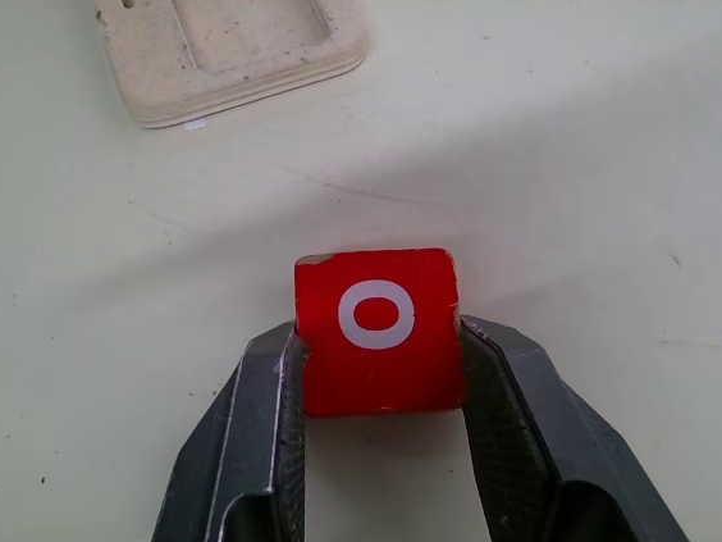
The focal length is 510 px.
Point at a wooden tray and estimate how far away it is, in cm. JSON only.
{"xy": [191, 59], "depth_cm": 12.5}
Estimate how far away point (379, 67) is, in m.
0.133
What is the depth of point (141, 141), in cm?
12.8
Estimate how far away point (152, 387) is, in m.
0.110
